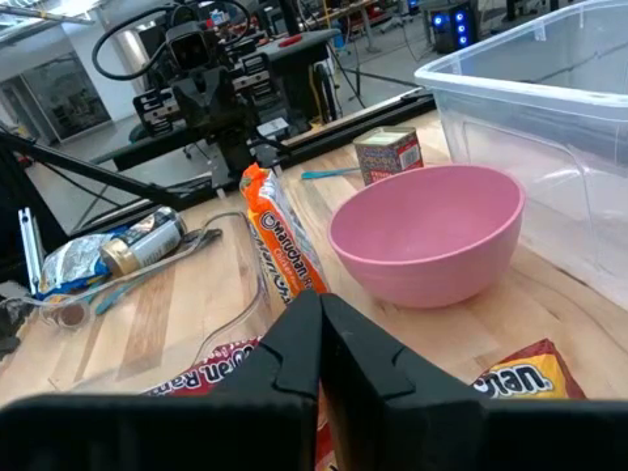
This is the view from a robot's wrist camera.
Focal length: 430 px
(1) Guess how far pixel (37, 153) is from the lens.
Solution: 65.5 cm
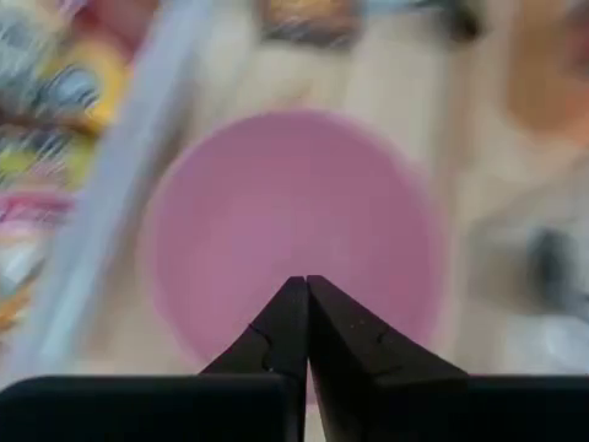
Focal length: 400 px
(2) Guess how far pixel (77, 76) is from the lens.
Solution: 16.8 cm
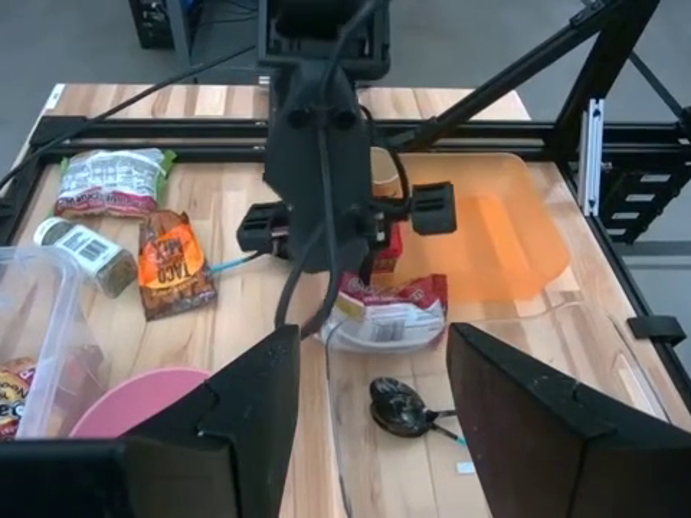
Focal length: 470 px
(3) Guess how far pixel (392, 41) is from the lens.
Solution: 252.1 cm
